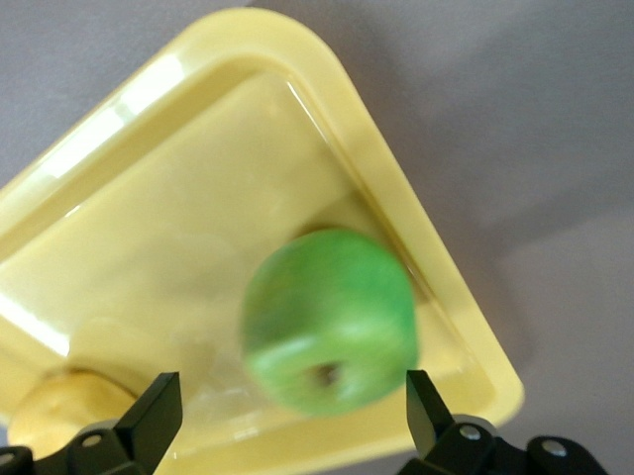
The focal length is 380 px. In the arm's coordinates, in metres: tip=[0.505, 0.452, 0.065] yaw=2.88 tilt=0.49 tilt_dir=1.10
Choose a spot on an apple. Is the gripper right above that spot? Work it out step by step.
Apple: at (331, 341)
Spot straight below the gripper: (295, 369)
Gap right in the picture ≈ 0.015 m
Gap up in the picture ≈ 0.017 m
Picture right, in the arm's axes = (cos(yaw), sin(yaw)) = (cos(2.88), sin(2.88)) = (-0.966, 0.259)
Picture up, in the arm's axes = (-sin(yaw), cos(yaw)) = (-0.259, -0.966)
Move = gap right * picture right + gap up * picture up = 0.015 * (-0.966, 0.259) + 0.017 * (-0.259, -0.966) = (-0.019, -0.013) m
Target = tip + move = (0.505, 0.452) + (-0.019, -0.013) = (0.486, 0.439) m
Distance to move = sqrt((-0.019)^2 + (-0.013)^2) = 0.023 m
Lined up (within 0.02 m)? 0.023 >= 0.02, so no
